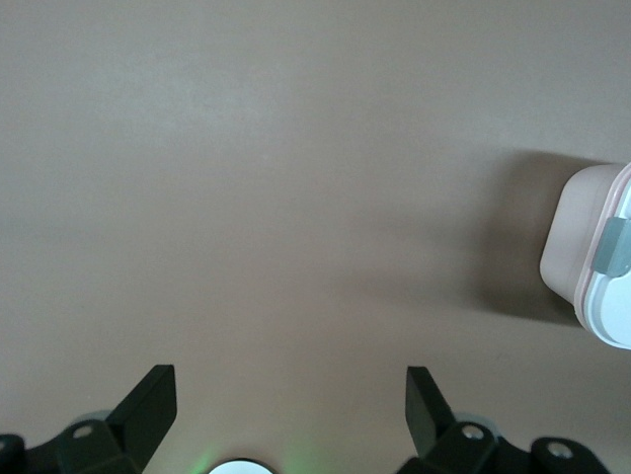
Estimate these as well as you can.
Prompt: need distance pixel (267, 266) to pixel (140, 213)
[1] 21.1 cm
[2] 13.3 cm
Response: 1

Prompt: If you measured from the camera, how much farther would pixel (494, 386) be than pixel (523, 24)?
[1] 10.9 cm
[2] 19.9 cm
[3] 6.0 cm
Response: 1

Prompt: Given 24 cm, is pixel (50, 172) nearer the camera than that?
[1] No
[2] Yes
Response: 1

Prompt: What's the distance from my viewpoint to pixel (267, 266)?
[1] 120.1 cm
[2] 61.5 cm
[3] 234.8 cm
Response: 2

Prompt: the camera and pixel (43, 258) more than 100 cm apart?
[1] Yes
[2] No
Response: 2

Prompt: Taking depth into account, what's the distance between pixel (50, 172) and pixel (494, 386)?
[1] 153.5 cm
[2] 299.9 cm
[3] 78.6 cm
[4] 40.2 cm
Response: 3

